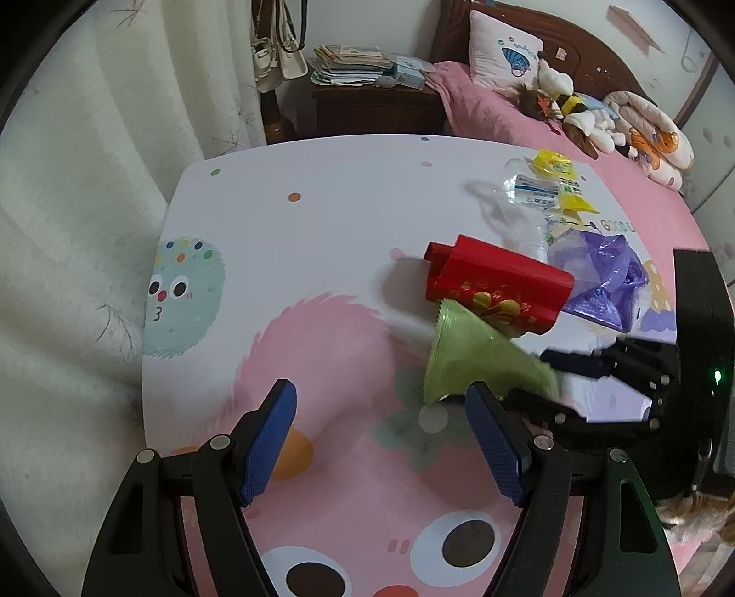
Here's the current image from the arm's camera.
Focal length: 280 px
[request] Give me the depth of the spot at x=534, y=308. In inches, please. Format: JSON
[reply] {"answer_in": 6.9}
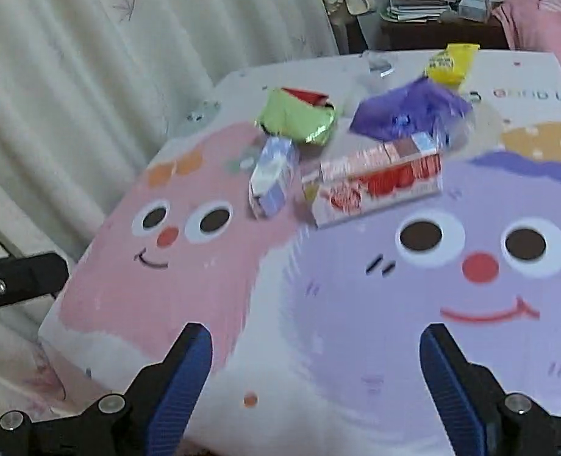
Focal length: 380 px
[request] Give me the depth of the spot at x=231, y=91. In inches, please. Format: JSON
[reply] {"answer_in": 29.1}
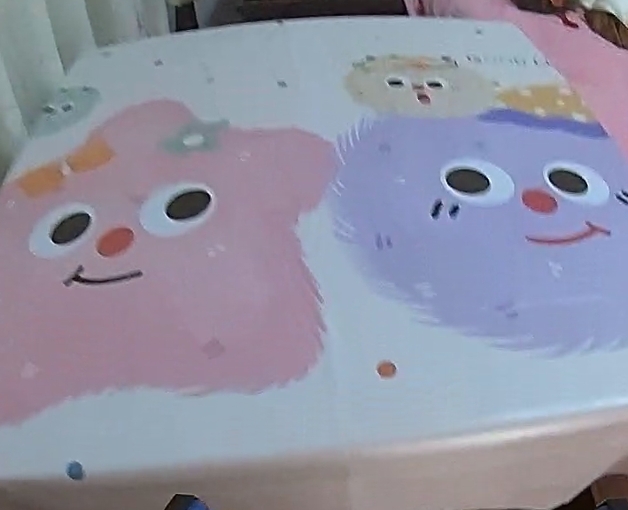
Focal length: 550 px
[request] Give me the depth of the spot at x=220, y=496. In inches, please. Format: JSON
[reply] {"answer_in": 14.2}
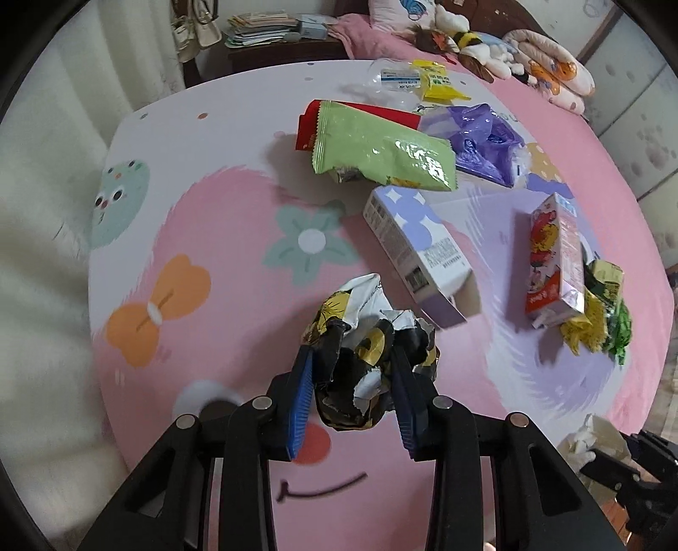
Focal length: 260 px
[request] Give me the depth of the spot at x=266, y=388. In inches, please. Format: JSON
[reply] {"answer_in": 6.4}
